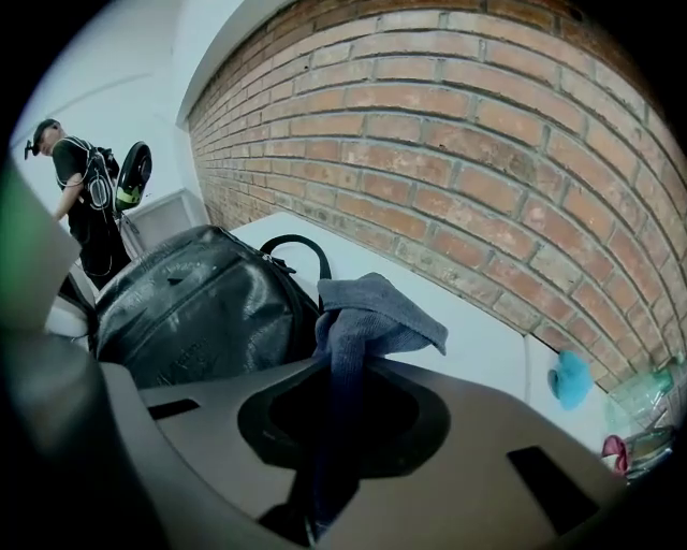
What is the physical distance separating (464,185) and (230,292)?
1.177 ft

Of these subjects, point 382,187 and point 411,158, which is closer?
point 411,158

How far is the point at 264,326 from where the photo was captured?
5.13 inches

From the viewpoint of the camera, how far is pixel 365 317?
0.347ft

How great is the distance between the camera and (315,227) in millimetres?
473

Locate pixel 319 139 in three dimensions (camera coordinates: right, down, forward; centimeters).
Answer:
(-5.9, -33.5, 32.3)

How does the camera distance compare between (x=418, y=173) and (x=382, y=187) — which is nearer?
(x=418, y=173)

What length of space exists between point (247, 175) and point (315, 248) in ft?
1.980

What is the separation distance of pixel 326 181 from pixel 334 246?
172mm

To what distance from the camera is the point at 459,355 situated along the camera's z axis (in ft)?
0.719

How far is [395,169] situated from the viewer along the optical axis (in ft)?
0.879

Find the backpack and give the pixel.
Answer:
(188,307)

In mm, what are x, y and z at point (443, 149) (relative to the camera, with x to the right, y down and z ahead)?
(166, -209, 201)

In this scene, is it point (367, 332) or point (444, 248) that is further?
point (444, 248)

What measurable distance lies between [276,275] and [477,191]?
0.323 meters

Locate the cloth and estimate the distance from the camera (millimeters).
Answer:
[371,309], 110 millimeters

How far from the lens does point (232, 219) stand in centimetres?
101.8

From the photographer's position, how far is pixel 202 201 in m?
1.501

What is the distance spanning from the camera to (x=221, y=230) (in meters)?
0.211
